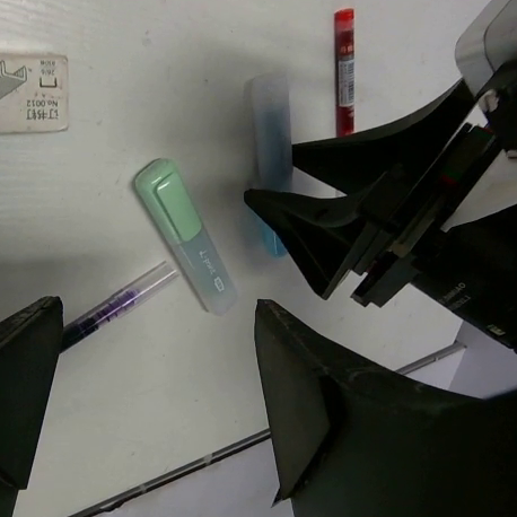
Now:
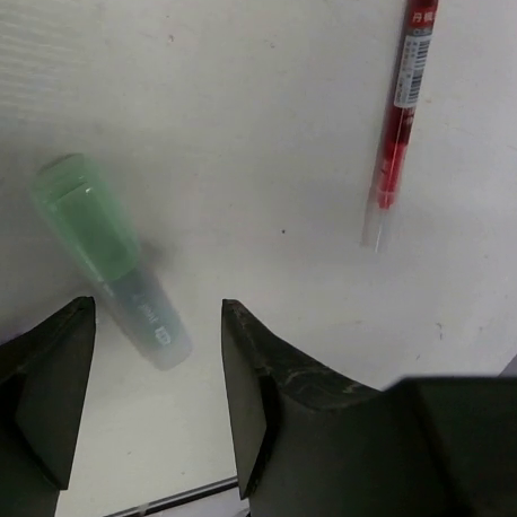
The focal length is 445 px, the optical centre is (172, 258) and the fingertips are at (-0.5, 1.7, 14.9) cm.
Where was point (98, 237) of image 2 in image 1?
[179, 209]
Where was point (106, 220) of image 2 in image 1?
[183, 197]
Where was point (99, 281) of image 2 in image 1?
[177, 243]
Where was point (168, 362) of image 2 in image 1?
[222, 308]
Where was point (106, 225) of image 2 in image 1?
[183, 200]
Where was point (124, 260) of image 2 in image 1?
[195, 225]
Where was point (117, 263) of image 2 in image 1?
[190, 228]
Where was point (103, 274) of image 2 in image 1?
[180, 237]
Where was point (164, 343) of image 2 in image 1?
[219, 290]
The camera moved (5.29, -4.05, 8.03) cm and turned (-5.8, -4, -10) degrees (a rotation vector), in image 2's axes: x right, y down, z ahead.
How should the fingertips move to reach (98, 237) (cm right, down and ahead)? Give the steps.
In image 1: (179, 209)
Lens distortion: small
With the camera's turn undone = (179, 209) rotated by (5.8, 4, 10) degrees = (223, 167)
Parallax in x = 223 - 98 = 125 px
Pixels from centre = 223 - 172 = 51 px
Depth = (focal length * move right - pixels from centre * move ahead) / parallax = (445 * 5.29 - 51 * 8.03) / 125 = (2354.05 - 409.53) / 125 = 1944.52 / 125 = 15.6 cm
Right of the camera = (x - centre x) * depth / focal length = (98 - 172) * 15.6 / 445 = -2.6 cm
Down from the camera = (y - centre y) * depth / focal length = (237 - 258) * 15.6 / 445 = -0.7 cm
Offset = (right, down, depth) - fingertips = (-2.6, -0.7, 15.6) - (-0.5, 1.7, 14.9) = (-2.1, -2.4, 0.7) cm
Would closing now pinch that exact spot? no
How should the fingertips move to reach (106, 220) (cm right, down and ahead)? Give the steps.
In image 1: (183, 197)
Lens distortion: small
With the camera's turn undone = (183, 197) rotated by (5.8, 4, 10) degrees = (229, 156)
Parallax in x = 229 - 106 = 123 px
Pixels from centre = 229 - 172 = 57 px
Depth = (focal length * move right - pixels from centre * move ahead) / parallax = (445 * 5.29 - 57 * 8.03) / 123 = (2354.05 - 457.71) / 123 = 1896.34 / 123 = 15.4 cm
Right of the camera = (x - centre x) * depth / focal length = (106 - 172) * 15.4 / 445 = -2.3 cm
Down from the camera = (y - centre y) * depth / focal length = (220 - 258) * 15.4 / 445 = -1.3 cm
Offset = (right, down, depth) - fingertips = (-2.3, -1.3, 15.4) - (-0.5, 1.7, 14.9) = (-1.8, -3.0, 0.5) cm
Would closing now pinch that exact spot? no
